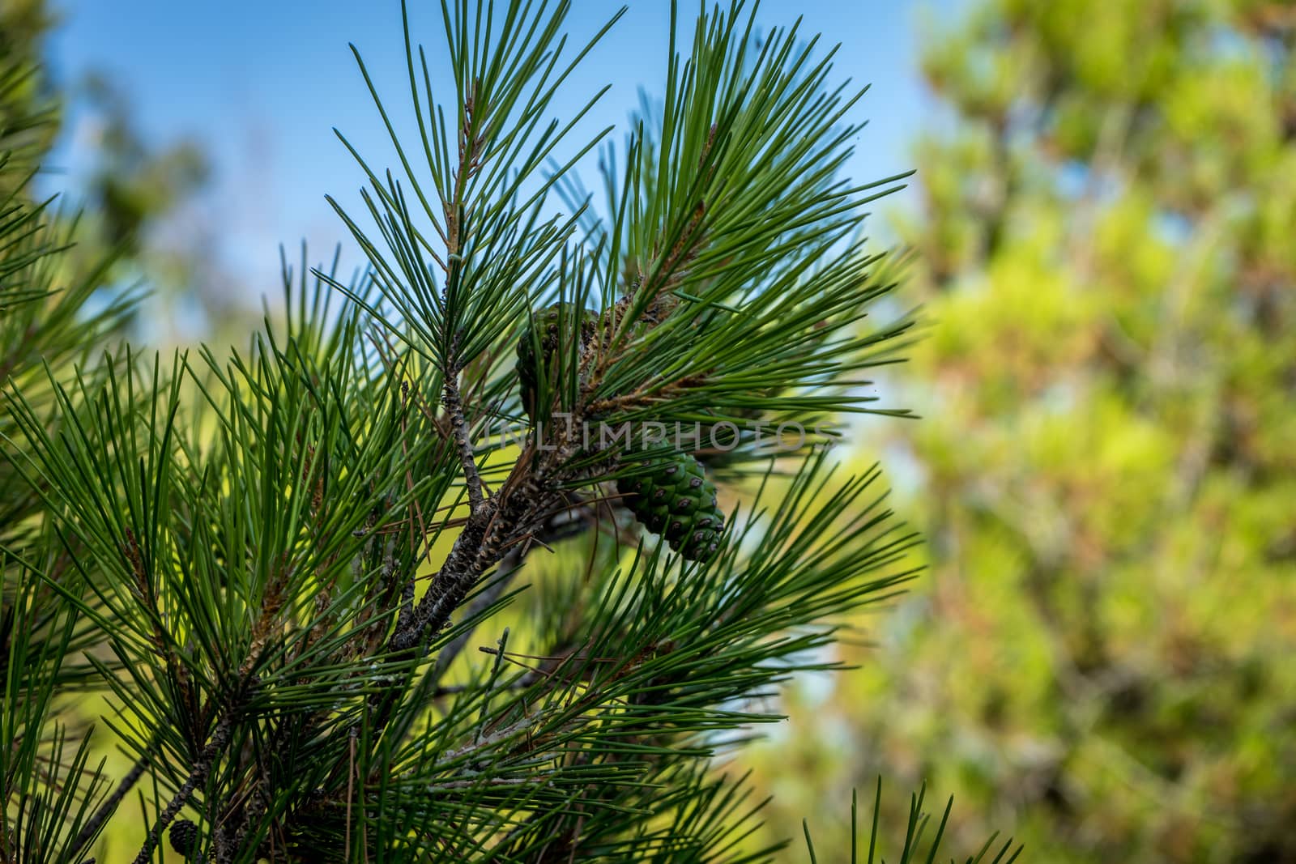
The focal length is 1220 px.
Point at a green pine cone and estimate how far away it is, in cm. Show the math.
Pixel: (547, 346)
Endpoints: (522, 408), (570, 304)
Size in pixels = √((570 − 522)² + (408 − 304)²) = 115 px
Actual size ≈ 5.5 cm
Distance from the camera = focal length × actual size ÷ size in pixels = 1220 × 5.5 ÷ 115 = 58.3 cm
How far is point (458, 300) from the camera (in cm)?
55.0
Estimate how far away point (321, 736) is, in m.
0.581
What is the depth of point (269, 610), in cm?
50.9
